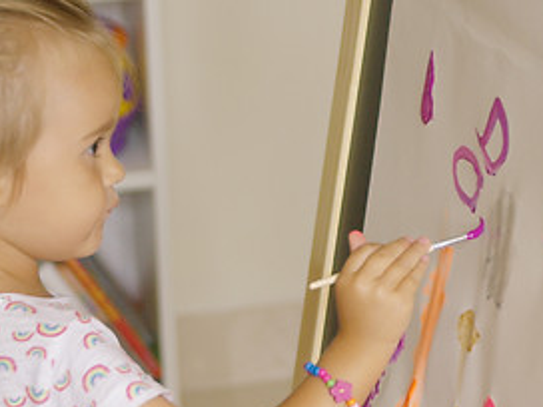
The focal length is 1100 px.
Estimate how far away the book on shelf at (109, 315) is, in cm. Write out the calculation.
Endpoints: (67, 261), (162, 378)
Actual size ≈ 26.4 cm
Apparent size = √((162 - 67)² + (378 - 261)²) = 151 px
Depth = focal length · actual size / apparent size = 1100 · 26.4 / 151 = 192.3 cm
